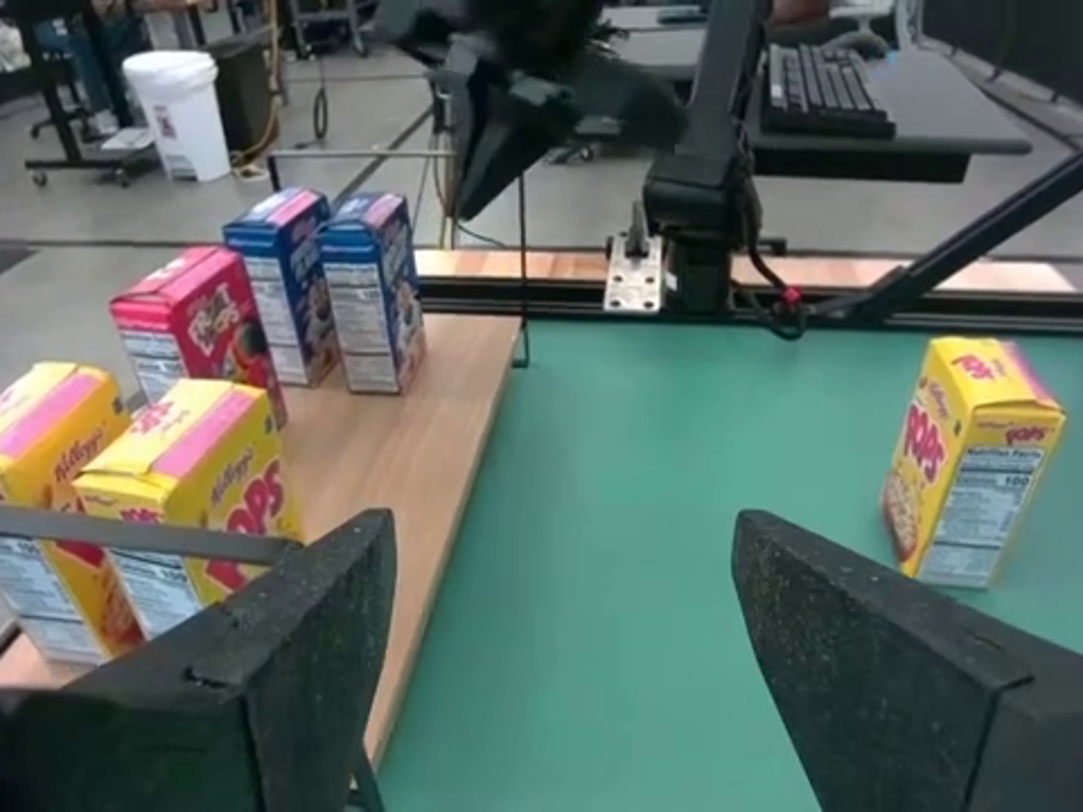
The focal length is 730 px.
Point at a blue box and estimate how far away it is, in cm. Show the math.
Pixel: (271, 235)
Opposite edges: (274, 195), (287, 382)
Size in the image = √((287 - 274)² + (382 - 195)²) = 187 px
True size ≈ 13.0 cm
Distance from the camera = focal length × true size / size in the image = 730 × 13.0 / 187 = 50.7 cm
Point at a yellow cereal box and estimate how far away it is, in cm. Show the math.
Pixel: (982, 416)
Opposite edges: (900, 439), (1037, 485)
Size in the image = √((1037 - 900)² + (485 - 439)²) = 145 px
True size ≈ 7.3 cm
Distance from the camera = focal length × true size / size in the image = 730 × 7.3 / 145 = 36.8 cm
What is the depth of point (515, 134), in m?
0.389
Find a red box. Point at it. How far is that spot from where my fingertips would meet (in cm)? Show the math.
Where the fingertips would meet: at (568, 540), depth ≈ 11.0 cm
Red box: at (186, 314), depth ≈ 39.2 cm
Ahead = object depth - fingertip depth = 39.2 - 11.0 = 28.2 cm
Right of the fingertips ≈ -17.9 cm
Down from the fingertips ≈ -7.2 cm
Total distance = √(ahead² + right² + down²) = √(28.2² + (-17.9)² + (-7.2)²) = 34.2 cm
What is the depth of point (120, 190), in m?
3.736
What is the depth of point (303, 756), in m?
0.071
